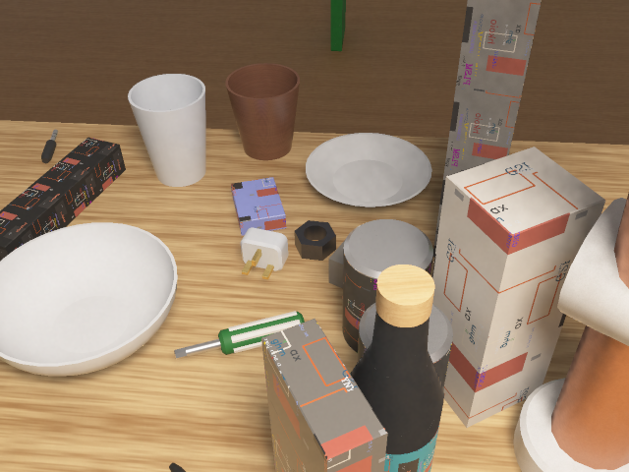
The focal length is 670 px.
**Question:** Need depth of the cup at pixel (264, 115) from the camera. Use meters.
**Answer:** 0.78 meters

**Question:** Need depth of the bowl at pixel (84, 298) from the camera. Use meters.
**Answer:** 0.66 meters

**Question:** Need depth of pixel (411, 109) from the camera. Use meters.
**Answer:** 2.46 meters

